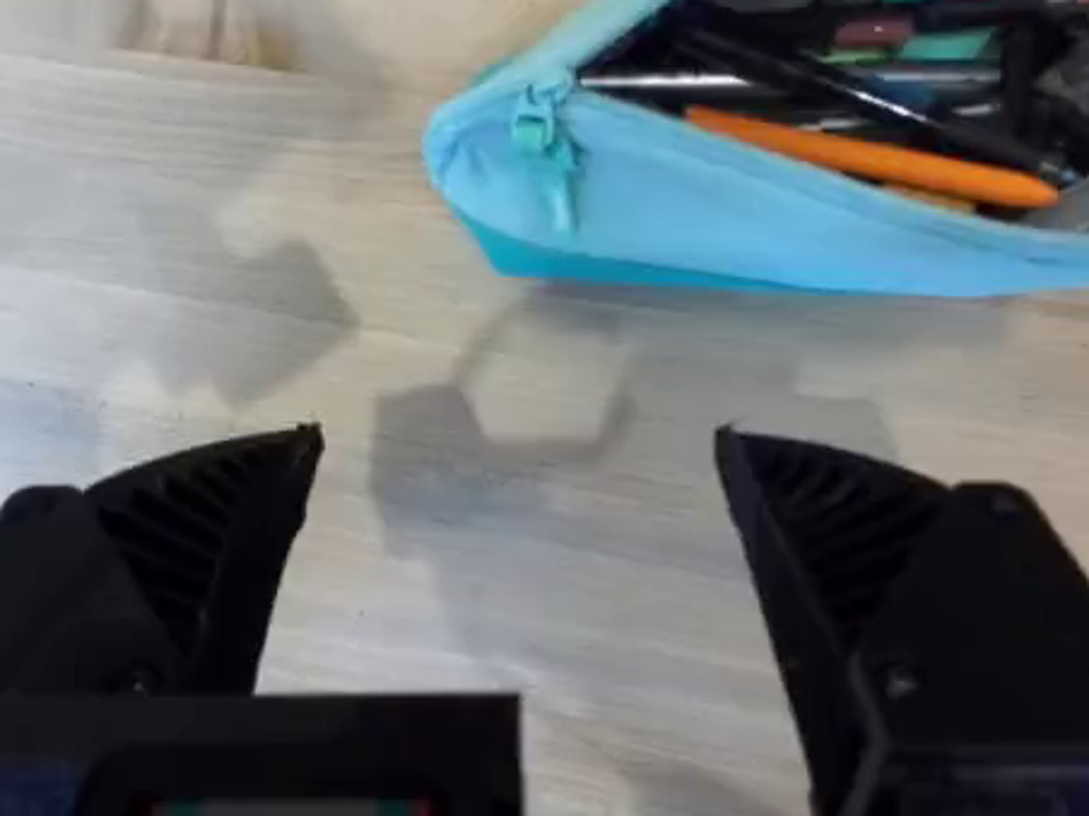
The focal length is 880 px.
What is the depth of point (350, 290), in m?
0.340
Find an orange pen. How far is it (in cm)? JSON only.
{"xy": [880, 162], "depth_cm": 27.0}
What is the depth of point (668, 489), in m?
0.329
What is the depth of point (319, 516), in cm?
34.6
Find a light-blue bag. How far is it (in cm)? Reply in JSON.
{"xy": [598, 193], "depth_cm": 27.0}
